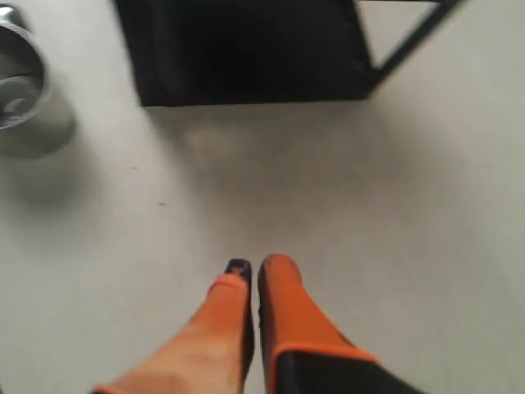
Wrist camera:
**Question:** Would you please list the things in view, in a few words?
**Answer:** Metal cup, black box-like object, orange-and-black gripper fingers, pale surface

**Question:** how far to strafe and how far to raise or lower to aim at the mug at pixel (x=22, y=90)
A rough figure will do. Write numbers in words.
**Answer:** left one hundred ninety-seven millimetres; up twenty-three millimetres

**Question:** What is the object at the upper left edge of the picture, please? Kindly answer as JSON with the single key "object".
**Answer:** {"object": "metal cup"}

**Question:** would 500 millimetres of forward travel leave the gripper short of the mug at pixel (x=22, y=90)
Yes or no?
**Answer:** no

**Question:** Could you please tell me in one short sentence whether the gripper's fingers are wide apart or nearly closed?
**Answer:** The gripper's fingers are nearly closed.

